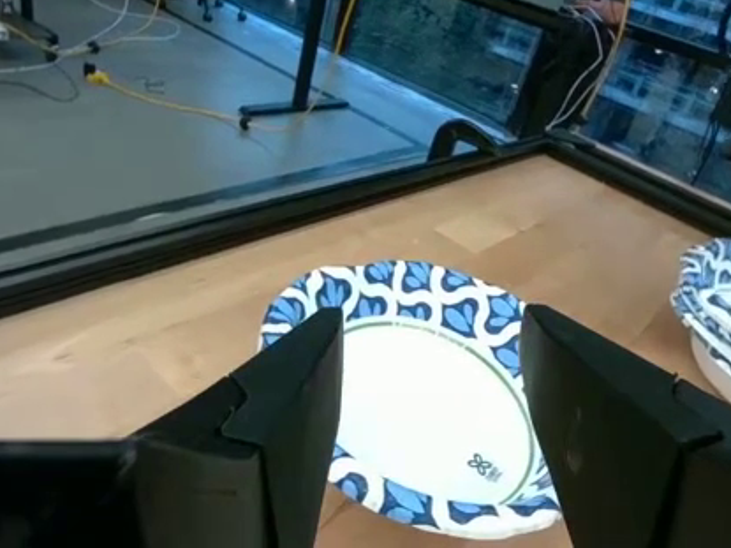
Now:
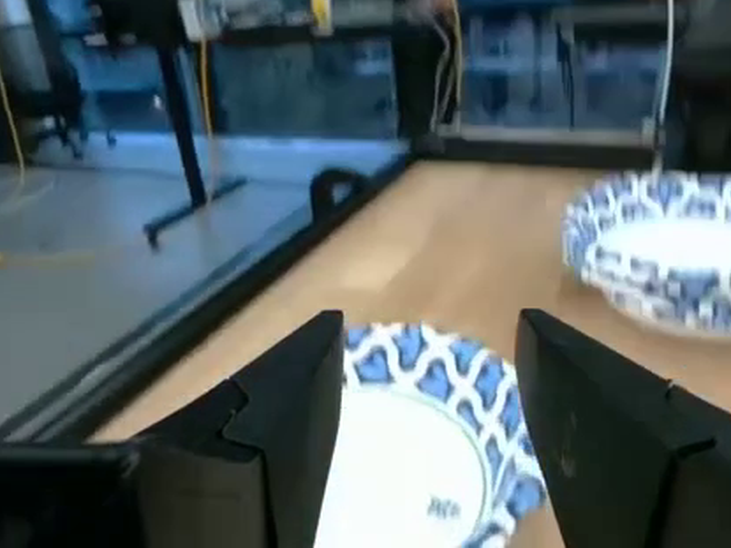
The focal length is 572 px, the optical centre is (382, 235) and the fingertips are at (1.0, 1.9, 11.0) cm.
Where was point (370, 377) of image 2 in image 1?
[451, 325]
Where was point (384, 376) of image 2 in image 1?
[467, 329]
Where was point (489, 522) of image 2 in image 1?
[542, 497]
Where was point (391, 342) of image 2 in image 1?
[486, 300]
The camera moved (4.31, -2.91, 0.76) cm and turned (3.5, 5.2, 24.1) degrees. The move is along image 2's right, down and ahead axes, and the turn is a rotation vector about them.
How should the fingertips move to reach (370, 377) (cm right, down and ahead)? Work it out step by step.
In image 1: (451, 325)
Lens distortion: small
With the camera's turn undone = (451, 325) rotated by (-3.5, -5.2, -24.1) degrees = (439, 334)
Parallax in x = 439 - 370 = 69 px
Pixels from centre = 439 - 382 = 57 px
Depth = (focal length * move right - pixels from centre * move ahead) / parallax = (572 * 4.31 - 57 * 0.76) / 69 = (2465.32 - 43.32) / 69 = 2422 / 69 = 35.1 cm
Right of the camera = (x - centre x) * depth / focal length = (370 - 382) * 35.1 / 572 = -0.7 cm
Down from the camera = (y - centre y) * depth / focal length = (377 - 235) * 35.1 / 572 = 8.7 cm
Offset = (right, down, depth) - fingertips = (-0.7, 8.7, 35.1) - (1.0, 1.9, 11.0) = (-1.7, 6.8, 24.1) cm
Would the fingertips close on that exact spot? no
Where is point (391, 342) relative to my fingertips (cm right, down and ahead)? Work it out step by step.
In image 1: (486, 300)
Lens distortion: small
With the camera's turn undone = (486, 300) rotated by (-3.5, -5.2, -24.1) degrees = (460, 296)
Parallax in x = 460 - 391 = 69 px
Pixels from centre = 460 - 382 = 78 px
Depth = (focal length * move right - pixels from centre * move ahead) / parallax = (572 * 4.31 - 78 * 0.76) / 69 = (2465.32 - 59.28) / 69 = 2406.04 / 69 = 34.9 cm
Right of the camera = (x - centre x) * depth / focal length = (391 - 382) * 34.9 / 572 = 0.5 cm
Down from the camera = (y - centre y) * depth / focal length = (342 - 235) * 34.9 / 572 = 6.5 cm
Offset = (right, down, depth) - fingertips = (0.5, 6.5, 34.9) - (1.0, 1.9, 11.0) = (-0.5, 4.6, 23.9) cm
Would the fingertips close on that exact spot? no
